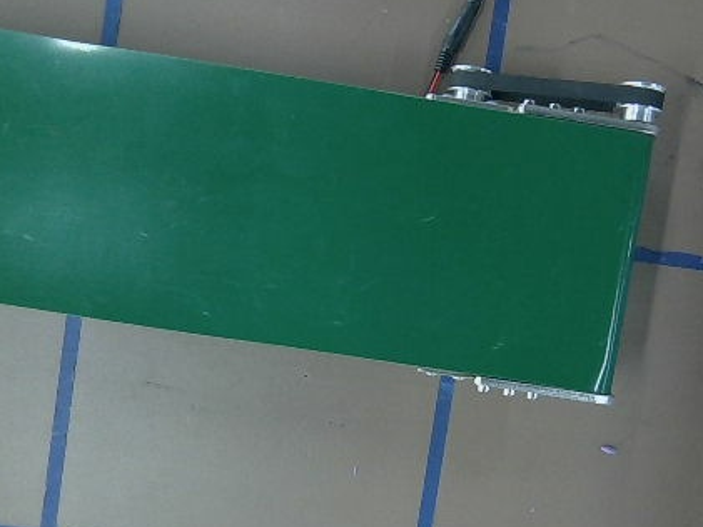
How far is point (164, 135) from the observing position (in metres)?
0.439

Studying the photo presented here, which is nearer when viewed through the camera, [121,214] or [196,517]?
[121,214]

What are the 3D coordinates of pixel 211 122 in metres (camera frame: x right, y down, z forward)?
(-0.076, -0.077, 0.437)

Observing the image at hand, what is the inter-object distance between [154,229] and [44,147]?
74 millimetres

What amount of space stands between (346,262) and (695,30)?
0.907ft

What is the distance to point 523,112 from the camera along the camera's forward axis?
0.426m

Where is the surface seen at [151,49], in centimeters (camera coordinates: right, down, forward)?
(-12.5, -13.4, 50.8)

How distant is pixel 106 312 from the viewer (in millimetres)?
441

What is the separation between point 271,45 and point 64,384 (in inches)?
10.04

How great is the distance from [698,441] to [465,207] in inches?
9.23

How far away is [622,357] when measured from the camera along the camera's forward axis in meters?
0.495

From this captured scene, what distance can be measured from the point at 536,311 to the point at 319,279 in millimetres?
123

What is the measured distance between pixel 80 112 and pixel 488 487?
0.336 m

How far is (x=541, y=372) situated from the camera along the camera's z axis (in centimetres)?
42.5

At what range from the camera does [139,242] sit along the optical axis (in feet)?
1.442

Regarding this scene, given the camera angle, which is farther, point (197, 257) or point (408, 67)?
point (408, 67)

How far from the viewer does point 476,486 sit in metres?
0.500

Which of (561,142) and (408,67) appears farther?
(408,67)

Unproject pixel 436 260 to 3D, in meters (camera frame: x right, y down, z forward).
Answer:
(0.048, -0.001, 0.429)

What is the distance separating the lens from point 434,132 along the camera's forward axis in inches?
16.86

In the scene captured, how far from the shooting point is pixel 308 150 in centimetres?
43.4
